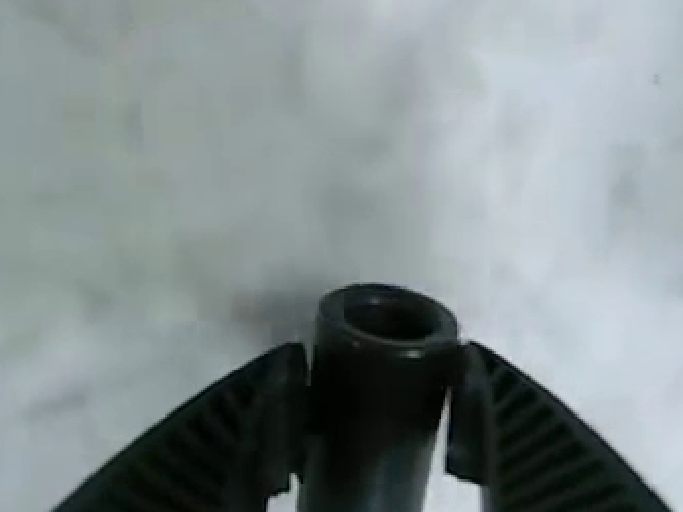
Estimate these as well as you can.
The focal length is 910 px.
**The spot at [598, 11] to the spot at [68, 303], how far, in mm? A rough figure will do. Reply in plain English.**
The distance separating the spot at [598, 11] and the spot at [68, 303] is roughly 89 mm.

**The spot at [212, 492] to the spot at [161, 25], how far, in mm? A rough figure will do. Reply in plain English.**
The distance separating the spot at [212, 492] and the spot at [161, 25] is roughly 67 mm.

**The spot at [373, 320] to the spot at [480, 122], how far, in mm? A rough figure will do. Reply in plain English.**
The distance separating the spot at [373, 320] and the spot at [480, 122] is roughly 33 mm.

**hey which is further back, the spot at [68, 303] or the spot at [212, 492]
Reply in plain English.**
Of the spot at [68, 303] and the spot at [212, 492], the more remote from the camera is the spot at [68, 303].

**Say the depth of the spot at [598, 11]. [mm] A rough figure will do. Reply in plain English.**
The range from the camera to the spot at [598, 11] is 130 mm.

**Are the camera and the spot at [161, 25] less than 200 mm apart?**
yes

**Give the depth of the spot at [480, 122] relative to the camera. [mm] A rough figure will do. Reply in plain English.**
From the look of it, the spot at [480, 122] is 134 mm from the camera.

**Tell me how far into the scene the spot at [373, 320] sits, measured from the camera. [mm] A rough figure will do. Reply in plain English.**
The spot at [373, 320] appears at a camera distance of 132 mm.

